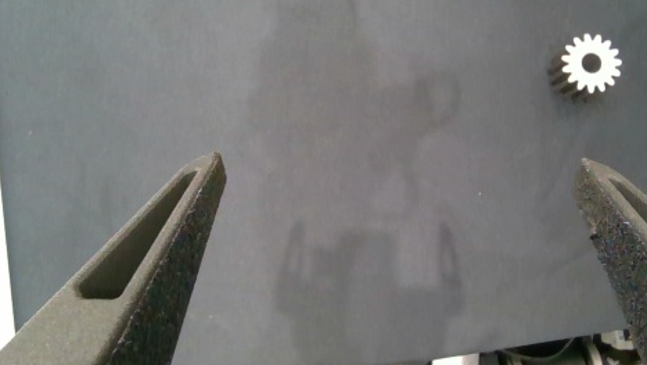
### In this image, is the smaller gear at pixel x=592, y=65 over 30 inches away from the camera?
No

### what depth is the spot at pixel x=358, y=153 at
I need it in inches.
13.3 inches

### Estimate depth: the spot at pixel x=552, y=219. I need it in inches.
12.7 inches

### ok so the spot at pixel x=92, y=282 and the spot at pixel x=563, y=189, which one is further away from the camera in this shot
The spot at pixel x=563, y=189

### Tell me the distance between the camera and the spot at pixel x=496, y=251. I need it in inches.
12.8 inches

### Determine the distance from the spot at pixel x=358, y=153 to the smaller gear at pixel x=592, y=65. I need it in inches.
7.2 inches

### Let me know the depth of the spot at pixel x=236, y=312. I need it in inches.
13.2 inches

